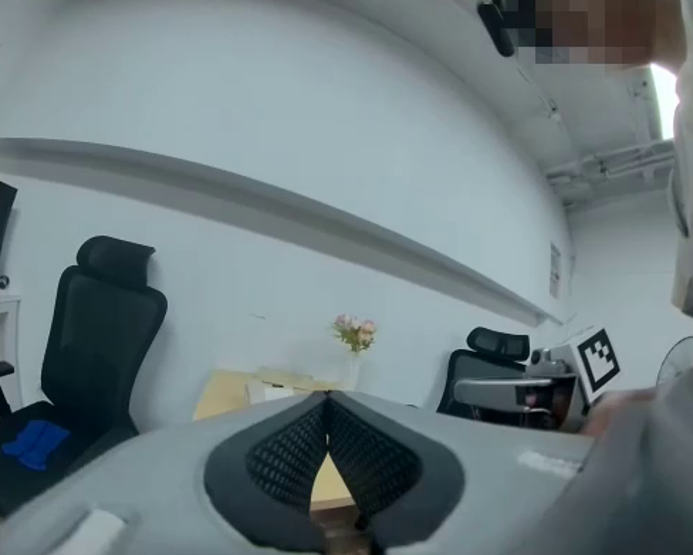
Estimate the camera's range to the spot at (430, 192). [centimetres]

The depth is 107.9 cm.

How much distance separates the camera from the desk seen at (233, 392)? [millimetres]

633 mm, roughly.

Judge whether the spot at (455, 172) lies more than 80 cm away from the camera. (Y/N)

Y

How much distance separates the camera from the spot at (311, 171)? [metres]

Estimated at 0.815 m.

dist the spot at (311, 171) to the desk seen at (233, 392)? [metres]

Close to 0.893 m.

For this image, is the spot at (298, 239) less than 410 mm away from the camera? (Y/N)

N

